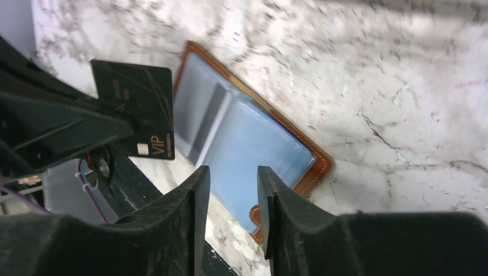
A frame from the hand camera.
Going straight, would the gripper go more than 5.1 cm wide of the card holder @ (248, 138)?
No
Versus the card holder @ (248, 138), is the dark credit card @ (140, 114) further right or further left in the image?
Left
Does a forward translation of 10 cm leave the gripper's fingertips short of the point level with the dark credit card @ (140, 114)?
No
